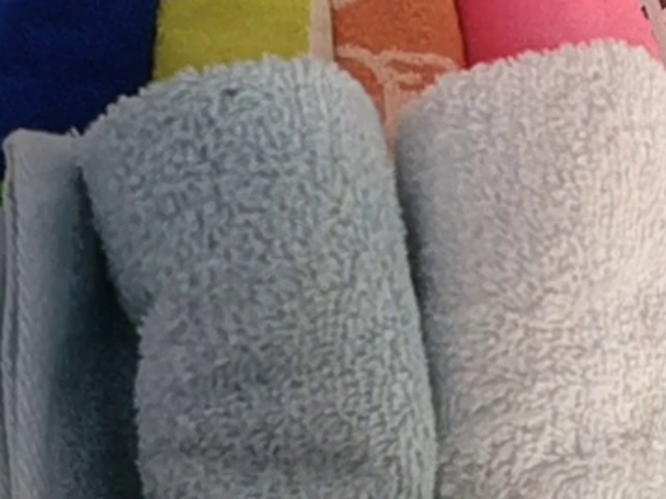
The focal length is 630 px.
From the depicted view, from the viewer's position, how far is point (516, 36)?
6.72 inches

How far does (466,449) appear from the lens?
99 millimetres

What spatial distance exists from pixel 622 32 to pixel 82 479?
0.597ft

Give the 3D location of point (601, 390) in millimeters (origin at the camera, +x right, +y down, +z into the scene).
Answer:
(44, 23, 95)

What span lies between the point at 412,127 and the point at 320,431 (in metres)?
0.06

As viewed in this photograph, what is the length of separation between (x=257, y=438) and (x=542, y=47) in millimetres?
136

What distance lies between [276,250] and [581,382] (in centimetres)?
5.4

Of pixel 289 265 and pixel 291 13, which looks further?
pixel 291 13

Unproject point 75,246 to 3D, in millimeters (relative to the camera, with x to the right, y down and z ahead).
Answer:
(-45, 0, 102)

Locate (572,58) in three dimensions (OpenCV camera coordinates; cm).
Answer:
(4.3, -3.3, 10.4)

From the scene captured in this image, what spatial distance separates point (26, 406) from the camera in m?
0.09

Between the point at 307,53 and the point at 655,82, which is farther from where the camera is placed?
the point at 307,53

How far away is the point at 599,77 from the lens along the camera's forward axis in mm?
102

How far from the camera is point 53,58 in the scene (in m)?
0.14

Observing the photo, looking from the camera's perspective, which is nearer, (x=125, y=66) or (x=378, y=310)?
(x=378, y=310)

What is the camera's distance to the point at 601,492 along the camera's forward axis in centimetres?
9.0

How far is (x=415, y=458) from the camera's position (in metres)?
0.09

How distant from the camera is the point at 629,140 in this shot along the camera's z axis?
99mm

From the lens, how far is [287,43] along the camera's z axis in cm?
16.1

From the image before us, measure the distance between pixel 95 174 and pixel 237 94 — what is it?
0.097 feet
